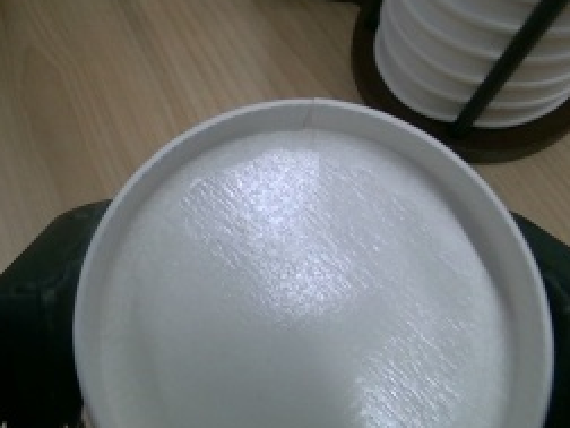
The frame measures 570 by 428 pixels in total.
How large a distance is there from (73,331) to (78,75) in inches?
8.20

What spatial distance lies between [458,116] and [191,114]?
0.385 ft

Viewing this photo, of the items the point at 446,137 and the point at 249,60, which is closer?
the point at 446,137

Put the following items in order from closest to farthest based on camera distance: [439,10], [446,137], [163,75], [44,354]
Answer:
[44,354] < [439,10] < [446,137] < [163,75]

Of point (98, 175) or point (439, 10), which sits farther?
point (98, 175)

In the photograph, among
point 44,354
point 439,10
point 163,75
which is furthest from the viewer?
point 163,75

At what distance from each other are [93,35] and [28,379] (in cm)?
22.5

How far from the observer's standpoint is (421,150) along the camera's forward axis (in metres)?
0.085

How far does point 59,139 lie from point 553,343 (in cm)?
22.0

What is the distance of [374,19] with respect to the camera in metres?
0.224

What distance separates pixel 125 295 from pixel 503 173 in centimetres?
18.5

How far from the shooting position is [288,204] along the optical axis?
83mm

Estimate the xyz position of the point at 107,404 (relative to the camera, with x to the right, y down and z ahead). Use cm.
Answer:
(-2.5, 2.7, 6.8)

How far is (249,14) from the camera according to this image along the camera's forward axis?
24.9 cm

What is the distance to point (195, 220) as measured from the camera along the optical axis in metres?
0.080

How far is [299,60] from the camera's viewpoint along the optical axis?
23.9 centimetres

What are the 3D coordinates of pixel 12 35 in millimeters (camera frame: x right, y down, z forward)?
(-147, -97, 251)

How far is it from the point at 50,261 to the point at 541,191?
0.200m

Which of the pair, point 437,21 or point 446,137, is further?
point 446,137

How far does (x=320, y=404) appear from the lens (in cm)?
7.3

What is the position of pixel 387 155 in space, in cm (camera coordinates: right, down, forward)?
(1.8, -1.0, 8.7)

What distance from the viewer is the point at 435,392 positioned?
7.5 cm

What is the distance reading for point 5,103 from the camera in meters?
0.237
